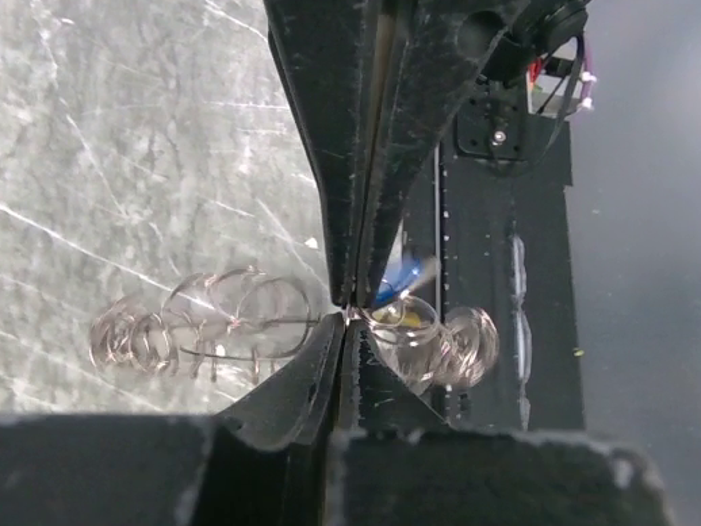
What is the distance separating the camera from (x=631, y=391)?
434 mm

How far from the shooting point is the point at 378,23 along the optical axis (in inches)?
3.43

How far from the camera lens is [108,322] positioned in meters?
0.38

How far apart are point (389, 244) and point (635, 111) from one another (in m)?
0.49

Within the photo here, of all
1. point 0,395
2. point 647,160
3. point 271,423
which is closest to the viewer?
point 271,423

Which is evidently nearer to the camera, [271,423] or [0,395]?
[271,423]

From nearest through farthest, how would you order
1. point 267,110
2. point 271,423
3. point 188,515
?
point 188,515, point 271,423, point 267,110

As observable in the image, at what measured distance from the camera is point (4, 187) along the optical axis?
1.268ft

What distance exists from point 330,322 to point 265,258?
0.28 m

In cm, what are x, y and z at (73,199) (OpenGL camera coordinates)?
(-20.3, 4.7, -39.3)

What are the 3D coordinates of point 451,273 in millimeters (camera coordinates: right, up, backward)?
(83, -9, -431)

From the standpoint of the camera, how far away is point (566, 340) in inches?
17.07

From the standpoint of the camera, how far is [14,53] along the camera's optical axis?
1.353ft

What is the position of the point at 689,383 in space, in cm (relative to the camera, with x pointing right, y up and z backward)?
(29.6, -10.5, -44.7)

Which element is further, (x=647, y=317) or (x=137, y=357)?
(x=647, y=317)

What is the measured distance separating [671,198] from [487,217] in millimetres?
195

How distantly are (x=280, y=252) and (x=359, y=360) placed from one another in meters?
0.31

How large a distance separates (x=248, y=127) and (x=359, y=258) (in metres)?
0.34

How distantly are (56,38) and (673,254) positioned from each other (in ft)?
1.83

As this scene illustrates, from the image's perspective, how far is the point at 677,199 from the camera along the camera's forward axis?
0.49 meters

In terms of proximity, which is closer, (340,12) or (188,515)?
(188,515)

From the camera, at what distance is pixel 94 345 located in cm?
37.1

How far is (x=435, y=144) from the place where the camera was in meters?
0.10
